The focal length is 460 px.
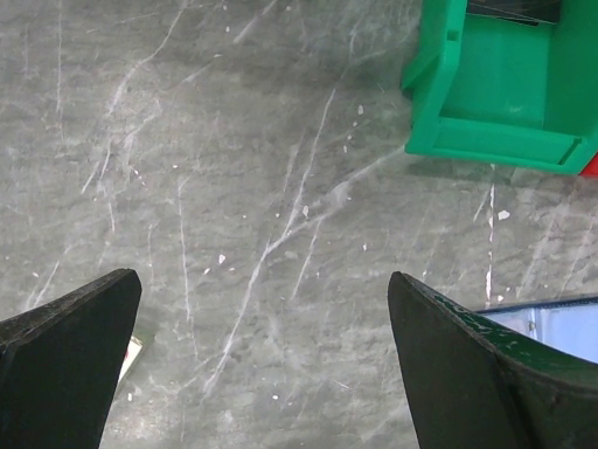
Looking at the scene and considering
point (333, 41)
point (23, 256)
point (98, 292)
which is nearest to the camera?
point (98, 292)

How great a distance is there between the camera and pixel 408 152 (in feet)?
1.02

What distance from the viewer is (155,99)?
316 millimetres

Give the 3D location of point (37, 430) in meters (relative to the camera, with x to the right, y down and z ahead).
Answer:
(-0.054, 0.042, 0.091)

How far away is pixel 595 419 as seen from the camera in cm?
6.2

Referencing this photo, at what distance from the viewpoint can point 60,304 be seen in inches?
4.24

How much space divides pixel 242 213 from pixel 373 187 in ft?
0.31

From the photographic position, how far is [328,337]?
32.0 centimetres

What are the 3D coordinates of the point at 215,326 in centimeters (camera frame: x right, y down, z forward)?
(-5.8, 7.0, 31.2)

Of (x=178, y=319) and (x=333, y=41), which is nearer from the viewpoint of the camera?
(x=178, y=319)

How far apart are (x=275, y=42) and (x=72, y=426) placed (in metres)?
0.29

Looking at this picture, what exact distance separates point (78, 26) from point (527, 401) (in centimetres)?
34.8

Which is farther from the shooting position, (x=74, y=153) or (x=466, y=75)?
(x=466, y=75)

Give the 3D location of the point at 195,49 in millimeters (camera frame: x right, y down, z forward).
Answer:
(-73, -124, 321)

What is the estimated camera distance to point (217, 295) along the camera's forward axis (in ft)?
1.03

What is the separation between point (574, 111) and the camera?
31.2cm

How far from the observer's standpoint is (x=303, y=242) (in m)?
0.32

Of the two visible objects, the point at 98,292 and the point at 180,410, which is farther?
the point at 180,410

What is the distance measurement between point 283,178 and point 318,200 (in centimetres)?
2.9

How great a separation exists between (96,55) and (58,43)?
0.089 ft

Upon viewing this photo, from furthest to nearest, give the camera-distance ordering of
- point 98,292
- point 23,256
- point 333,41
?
point 333,41 → point 23,256 → point 98,292

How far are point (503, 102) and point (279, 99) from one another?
0.17m

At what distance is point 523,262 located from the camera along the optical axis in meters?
0.34
